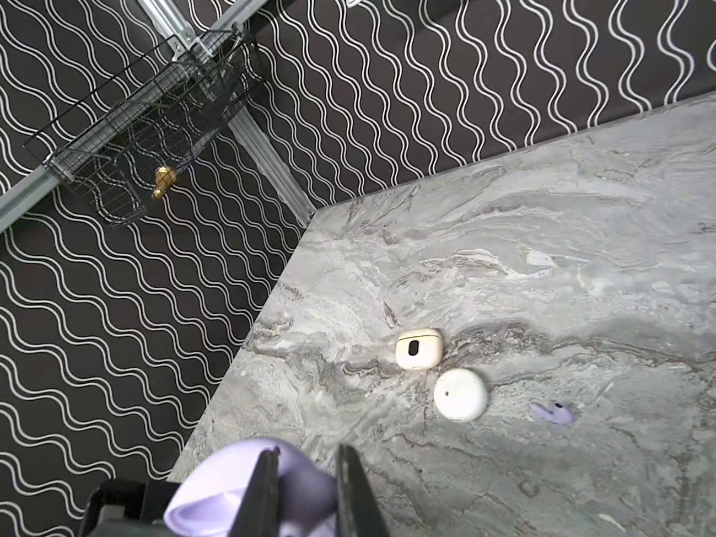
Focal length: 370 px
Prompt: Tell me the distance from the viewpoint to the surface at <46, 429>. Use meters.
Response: ~0.452 meters.

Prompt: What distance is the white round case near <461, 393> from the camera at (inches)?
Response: ~14.6 inches.

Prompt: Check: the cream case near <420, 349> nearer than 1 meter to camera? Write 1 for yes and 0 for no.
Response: 1

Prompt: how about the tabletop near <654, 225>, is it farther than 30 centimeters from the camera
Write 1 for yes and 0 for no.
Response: 1

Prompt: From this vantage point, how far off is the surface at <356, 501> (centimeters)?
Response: ~7.1 centimeters.

